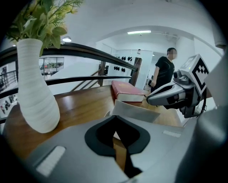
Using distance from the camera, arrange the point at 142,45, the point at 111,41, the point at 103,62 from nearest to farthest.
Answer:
the point at 103,62
the point at 142,45
the point at 111,41

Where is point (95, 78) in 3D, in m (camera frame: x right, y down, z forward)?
(-0.176, -0.108, 0.471)

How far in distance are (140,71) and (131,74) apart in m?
2.21

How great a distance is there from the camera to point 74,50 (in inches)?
9.32

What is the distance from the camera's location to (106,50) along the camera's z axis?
2977 mm

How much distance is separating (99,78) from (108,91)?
0.21 metres

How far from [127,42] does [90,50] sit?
3879 mm

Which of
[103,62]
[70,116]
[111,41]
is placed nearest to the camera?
[70,116]

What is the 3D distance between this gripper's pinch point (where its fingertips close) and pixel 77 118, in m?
0.13

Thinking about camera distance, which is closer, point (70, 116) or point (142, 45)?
point (70, 116)

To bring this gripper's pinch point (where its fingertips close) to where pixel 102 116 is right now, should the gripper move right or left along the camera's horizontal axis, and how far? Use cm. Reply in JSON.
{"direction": "left", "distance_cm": 5.0}

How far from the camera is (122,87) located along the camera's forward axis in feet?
1.13

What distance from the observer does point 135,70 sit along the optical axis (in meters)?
1.13

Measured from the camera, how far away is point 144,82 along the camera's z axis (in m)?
2.85

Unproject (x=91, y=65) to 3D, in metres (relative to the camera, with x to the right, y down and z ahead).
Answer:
(-0.884, -0.958, 1.894)

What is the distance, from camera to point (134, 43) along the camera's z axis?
8.358 feet

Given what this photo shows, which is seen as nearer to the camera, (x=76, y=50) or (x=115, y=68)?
(x=76, y=50)

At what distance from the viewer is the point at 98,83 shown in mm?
2306

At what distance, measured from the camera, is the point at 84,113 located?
165 millimetres

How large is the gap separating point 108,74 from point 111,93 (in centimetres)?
378.3

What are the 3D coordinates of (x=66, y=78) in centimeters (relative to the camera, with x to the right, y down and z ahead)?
(-32.3, -7.8, 27.9)

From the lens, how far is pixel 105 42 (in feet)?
8.35

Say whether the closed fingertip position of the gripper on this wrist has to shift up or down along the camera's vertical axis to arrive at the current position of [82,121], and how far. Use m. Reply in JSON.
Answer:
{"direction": "down", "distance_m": 0.042}

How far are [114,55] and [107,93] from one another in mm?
4135

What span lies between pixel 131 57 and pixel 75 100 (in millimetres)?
3665

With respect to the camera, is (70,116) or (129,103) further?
(129,103)

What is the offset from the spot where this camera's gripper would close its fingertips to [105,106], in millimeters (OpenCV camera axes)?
(-47, 18, 113)
